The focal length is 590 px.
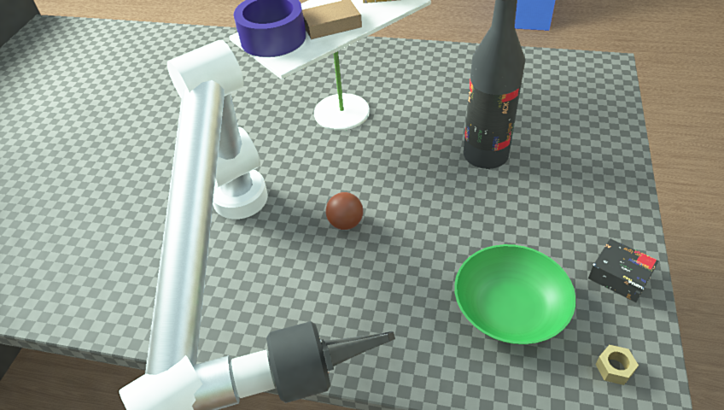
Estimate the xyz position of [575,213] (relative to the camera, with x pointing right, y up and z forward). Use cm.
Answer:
(32.3, -1.2, 89.1)

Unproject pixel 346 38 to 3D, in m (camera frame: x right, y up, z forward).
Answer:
(-0.024, 0.255, 0.899)

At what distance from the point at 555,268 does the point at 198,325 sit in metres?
0.46

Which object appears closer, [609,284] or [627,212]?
[609,284]

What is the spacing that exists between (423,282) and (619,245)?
0.892ft

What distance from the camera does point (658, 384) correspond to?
0.70 meters

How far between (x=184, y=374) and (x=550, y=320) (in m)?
0.45

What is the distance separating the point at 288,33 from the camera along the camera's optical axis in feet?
2.81

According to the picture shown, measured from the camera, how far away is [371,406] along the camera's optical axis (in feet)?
2.35

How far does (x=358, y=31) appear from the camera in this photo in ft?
2.98

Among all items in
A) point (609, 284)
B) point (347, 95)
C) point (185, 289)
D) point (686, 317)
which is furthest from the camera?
point (686, 317)

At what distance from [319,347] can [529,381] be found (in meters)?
0.28

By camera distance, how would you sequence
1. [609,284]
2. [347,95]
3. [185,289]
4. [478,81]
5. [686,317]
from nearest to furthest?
[185,289] < [609,284] < [478,81] < [347,95] < [686,317]

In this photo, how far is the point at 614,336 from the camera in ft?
2.46

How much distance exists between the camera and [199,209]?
0.67 meters

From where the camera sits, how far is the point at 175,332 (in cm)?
62.0

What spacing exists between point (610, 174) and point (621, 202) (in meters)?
0.06

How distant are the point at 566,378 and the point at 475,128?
39.4 cm

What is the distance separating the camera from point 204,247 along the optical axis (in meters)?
0.67

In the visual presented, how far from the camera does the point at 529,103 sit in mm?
1072

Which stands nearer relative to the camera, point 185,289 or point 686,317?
point 185,289

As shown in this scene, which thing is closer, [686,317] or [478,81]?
[478,81]

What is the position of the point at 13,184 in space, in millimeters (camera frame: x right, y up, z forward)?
(-598, 36, 1006)
